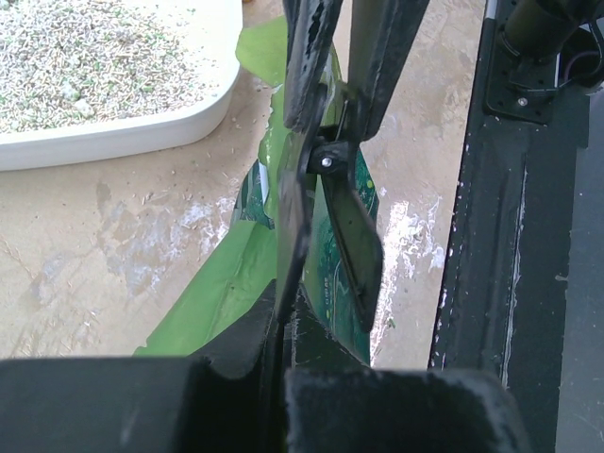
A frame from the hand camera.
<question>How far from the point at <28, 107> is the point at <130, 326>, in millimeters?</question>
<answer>Straight line: 236mm.</answer>
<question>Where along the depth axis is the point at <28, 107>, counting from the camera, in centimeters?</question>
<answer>About 35.2cm from the camera.</answer>
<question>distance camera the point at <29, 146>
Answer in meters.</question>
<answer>0.282m or so.</answer>
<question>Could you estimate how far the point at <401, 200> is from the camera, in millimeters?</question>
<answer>Estimated at 360mm.</answer>
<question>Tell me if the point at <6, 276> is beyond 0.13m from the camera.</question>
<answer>yes</answer>
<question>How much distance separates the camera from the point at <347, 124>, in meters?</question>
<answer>Depth: 0.096m.</answer>
